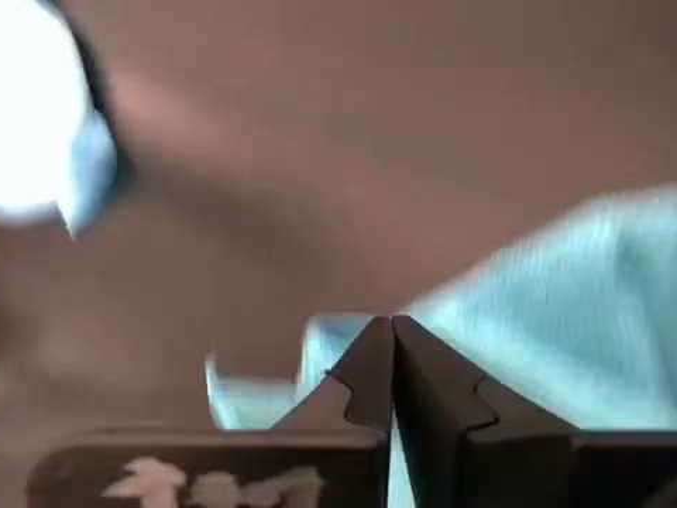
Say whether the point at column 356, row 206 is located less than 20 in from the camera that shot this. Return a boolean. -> True
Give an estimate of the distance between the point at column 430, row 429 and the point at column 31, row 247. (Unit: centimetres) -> 31.3 cm.
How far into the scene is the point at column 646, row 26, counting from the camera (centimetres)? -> 13.4 cm.
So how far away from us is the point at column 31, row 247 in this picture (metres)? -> 0.298 m.
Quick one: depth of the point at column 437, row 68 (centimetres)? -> 16.8 cm.
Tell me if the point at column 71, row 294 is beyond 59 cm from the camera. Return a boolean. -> False
